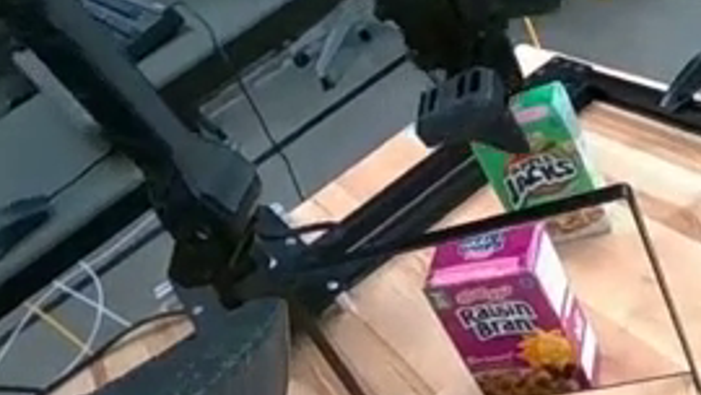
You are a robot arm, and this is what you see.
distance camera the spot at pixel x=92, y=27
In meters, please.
0.632 meters

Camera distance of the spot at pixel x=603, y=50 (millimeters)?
2902 millimeters

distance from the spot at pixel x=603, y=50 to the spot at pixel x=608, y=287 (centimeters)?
247.0 centimeters

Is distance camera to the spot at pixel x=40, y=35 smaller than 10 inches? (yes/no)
No

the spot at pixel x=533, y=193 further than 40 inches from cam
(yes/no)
No

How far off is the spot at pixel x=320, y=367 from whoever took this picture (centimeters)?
70.3 centimeters

